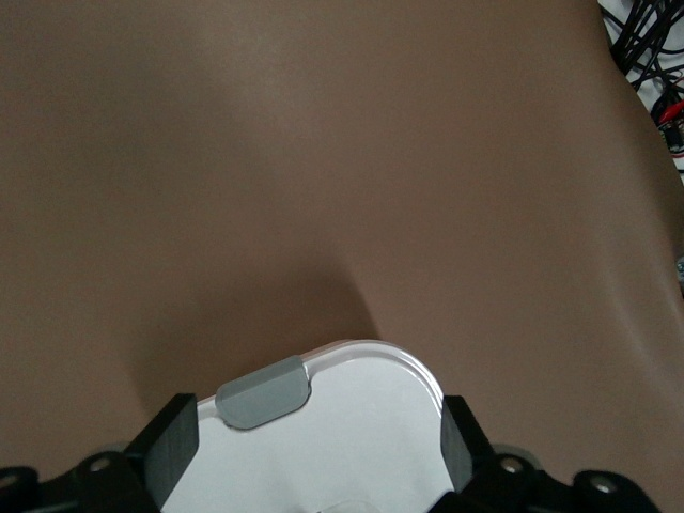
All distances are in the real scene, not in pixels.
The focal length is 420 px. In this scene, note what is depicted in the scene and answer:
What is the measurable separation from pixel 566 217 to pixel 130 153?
0.48 metres

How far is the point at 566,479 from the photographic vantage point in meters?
0.47

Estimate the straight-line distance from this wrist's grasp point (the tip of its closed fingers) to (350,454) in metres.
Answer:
0.15

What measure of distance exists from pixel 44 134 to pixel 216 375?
0.998 ft

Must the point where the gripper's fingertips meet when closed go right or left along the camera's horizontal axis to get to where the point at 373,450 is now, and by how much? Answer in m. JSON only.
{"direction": "right", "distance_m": 0.030}

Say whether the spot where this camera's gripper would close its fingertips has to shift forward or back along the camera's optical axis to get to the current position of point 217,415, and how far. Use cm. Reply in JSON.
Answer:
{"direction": "forward", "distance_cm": 12.1}

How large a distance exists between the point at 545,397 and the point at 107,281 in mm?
495

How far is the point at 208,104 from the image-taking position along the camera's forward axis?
1.417ft

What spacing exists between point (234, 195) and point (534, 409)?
410 millimetres

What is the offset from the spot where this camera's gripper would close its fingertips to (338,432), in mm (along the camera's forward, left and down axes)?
(129, -5, 59)

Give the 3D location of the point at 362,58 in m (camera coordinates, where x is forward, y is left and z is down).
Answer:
(0.445, -0.019, -0.219)

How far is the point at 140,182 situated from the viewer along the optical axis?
428mm

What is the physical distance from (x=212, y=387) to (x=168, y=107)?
297 millimetres

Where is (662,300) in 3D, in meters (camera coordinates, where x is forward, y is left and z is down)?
(0.467, -0.360, 0.045)

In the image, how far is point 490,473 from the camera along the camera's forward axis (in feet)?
0.33

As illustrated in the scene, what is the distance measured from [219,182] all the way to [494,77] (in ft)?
1.06

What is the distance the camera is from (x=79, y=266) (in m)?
0.42

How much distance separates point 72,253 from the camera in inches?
16.67

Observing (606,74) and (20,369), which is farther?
(606,74)

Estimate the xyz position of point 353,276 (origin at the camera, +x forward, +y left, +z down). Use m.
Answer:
(0.447, -0.008, 0.016)

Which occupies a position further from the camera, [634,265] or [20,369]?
[634,265]

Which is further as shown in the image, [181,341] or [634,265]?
[634,265]

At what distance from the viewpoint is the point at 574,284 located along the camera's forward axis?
468mm

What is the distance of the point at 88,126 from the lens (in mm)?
422

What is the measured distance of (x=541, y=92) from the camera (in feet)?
1.52
